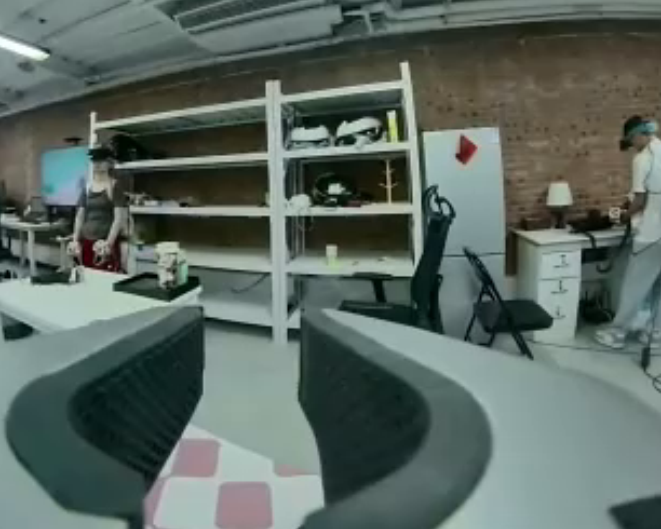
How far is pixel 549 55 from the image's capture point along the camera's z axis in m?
2.461

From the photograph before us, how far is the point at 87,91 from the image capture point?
3.312 meters

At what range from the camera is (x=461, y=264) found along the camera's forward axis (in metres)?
2.384

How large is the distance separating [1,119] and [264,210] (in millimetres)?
6365

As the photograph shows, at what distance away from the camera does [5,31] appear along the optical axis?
178.8 cm

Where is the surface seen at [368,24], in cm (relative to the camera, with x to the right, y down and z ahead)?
(42.7, -200.7, 235.0)

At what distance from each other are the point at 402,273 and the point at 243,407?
4.385 feet

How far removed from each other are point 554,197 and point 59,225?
5.558m

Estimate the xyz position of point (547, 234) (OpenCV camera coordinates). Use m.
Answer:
(1.727, -0.139, 2.522)

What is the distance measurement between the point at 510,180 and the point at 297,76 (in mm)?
2258

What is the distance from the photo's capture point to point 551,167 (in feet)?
8.889

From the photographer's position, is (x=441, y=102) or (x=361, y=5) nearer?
(x=361, y=5)

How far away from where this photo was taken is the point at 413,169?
7.216ft

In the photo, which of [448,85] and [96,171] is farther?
[448,85]

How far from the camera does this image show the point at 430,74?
2.703 meters

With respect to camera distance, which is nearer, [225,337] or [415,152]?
[415,152]

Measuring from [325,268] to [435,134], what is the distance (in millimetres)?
1251

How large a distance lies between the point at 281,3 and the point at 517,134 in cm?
236.1

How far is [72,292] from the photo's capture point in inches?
46.34

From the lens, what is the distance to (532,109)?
2.620m

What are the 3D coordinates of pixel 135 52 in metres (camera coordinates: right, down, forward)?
(-2.420, -2.546, 2.997)
